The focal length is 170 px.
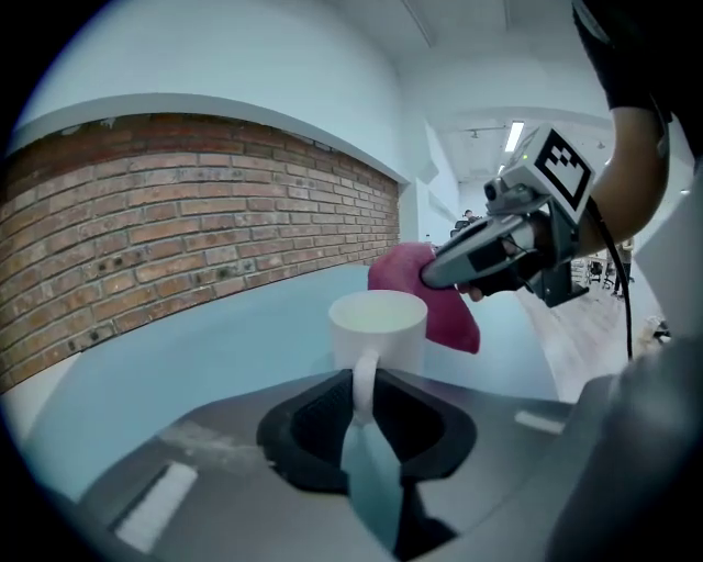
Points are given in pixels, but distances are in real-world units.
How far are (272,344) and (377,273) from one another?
0.200 m

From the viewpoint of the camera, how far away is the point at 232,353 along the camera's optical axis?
0.216 meters

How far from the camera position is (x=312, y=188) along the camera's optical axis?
728 mm

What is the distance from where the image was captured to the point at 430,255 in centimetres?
15.4

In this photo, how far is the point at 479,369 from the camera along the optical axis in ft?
0.520

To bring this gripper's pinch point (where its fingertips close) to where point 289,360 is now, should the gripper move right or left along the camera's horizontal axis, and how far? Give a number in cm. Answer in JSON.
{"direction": "left", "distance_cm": 9.8}

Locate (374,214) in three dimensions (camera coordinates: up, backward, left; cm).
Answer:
(54.0, -116.9, -14.2)

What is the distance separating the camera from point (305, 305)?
395mm

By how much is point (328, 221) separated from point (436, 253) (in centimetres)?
78.5

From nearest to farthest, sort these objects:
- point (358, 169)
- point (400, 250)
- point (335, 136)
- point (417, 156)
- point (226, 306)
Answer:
1. point (400, 250)
2. point (226, 306)
3. point (335, 136)
4. point (358, 169)
5. point (417, 156)

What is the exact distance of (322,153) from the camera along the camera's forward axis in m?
0.726

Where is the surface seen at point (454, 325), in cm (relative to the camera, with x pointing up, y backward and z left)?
(-4.0, -15.5, -10.3)

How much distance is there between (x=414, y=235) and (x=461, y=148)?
11.444 ft

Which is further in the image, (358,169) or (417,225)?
(417,225)

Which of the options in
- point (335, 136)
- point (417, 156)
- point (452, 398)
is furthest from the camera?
point (417, 156)

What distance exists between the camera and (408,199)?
1.395 meters

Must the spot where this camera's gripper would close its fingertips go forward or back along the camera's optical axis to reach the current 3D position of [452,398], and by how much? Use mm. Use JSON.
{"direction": "back", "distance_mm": 47}

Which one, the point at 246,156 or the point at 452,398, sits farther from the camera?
the point at 246,156

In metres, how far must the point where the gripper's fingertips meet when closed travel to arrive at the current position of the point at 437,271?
0.102

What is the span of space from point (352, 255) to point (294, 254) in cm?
40.7

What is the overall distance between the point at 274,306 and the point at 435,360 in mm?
375

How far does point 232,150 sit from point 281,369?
2.411 ft

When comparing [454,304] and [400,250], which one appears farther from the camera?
[400,250]

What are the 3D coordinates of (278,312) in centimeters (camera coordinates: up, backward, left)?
(-5.9, -36.4, 17.9)

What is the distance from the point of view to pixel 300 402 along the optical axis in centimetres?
6.4

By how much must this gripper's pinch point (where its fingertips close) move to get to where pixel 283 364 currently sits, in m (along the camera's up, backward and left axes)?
(-0.051, -0.089, 0.102)

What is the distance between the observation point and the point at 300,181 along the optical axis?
67.1 centimetres
